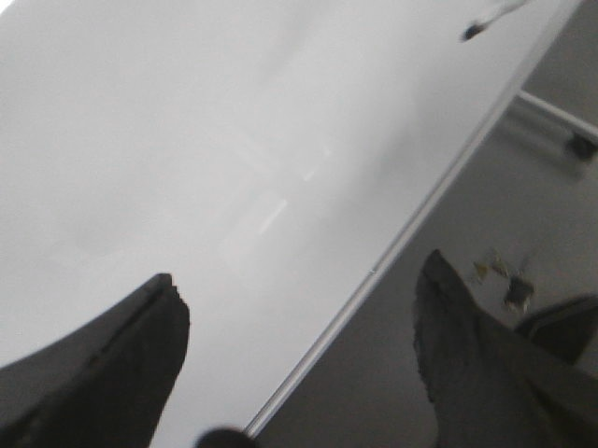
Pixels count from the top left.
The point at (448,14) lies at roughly 41.7 cm from the camera.
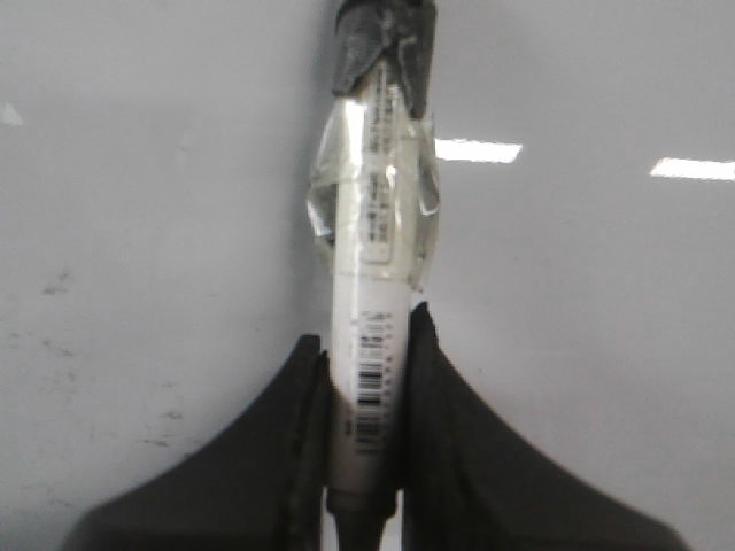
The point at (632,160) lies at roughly 14.2 cm from the camera.
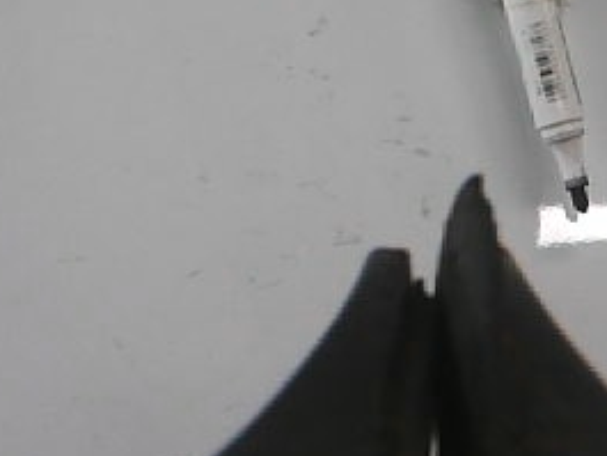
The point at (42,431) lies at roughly 35.6 cm from the camera.
